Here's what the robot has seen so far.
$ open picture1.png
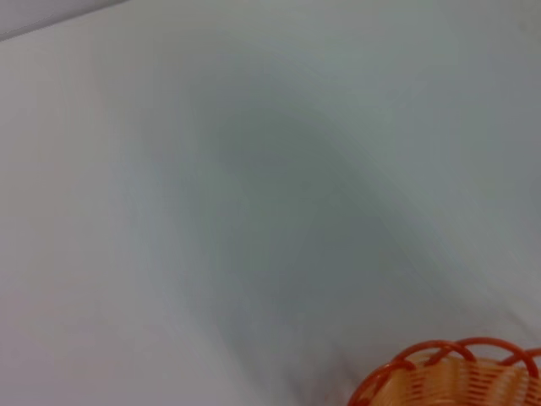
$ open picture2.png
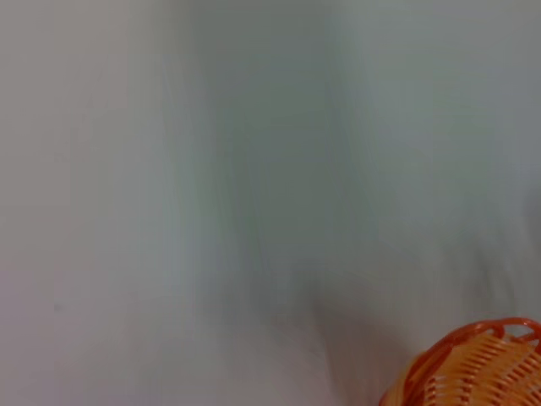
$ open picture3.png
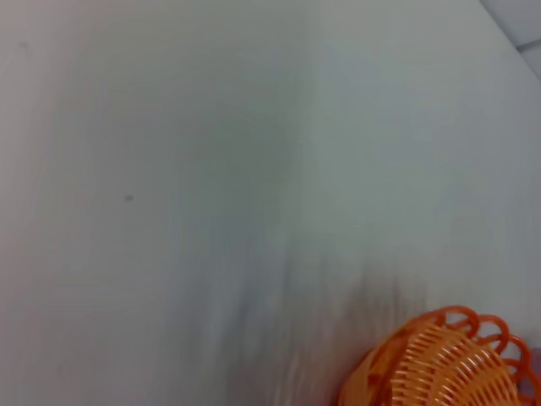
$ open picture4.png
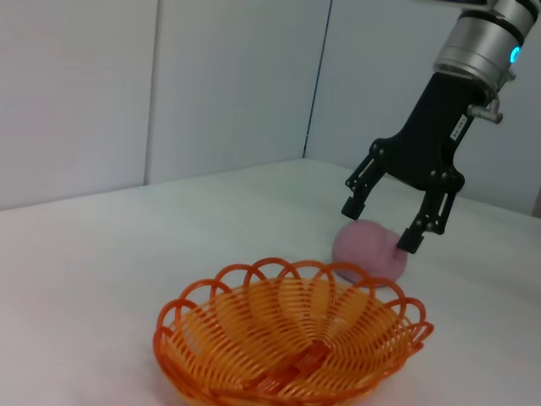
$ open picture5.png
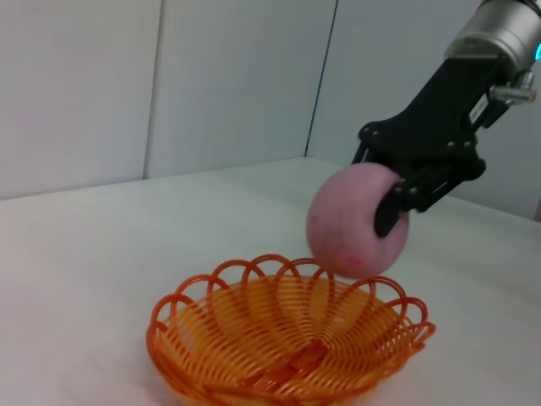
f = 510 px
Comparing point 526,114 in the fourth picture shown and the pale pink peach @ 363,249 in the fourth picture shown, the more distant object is point 526,114 in the fourth picture shown.
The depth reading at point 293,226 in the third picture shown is 9.3 inches.
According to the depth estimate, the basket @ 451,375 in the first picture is 9.9 inches from the camera.
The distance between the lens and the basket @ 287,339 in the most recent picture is 12.8 inches.
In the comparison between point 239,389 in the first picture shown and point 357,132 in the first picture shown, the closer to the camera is point 239,389 in the first picture shown.
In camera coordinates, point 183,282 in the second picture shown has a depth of 9.1 inches.
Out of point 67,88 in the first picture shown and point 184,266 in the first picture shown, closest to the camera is point 184,266 in the first picture shown.
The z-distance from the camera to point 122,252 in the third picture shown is 7.0 inches.
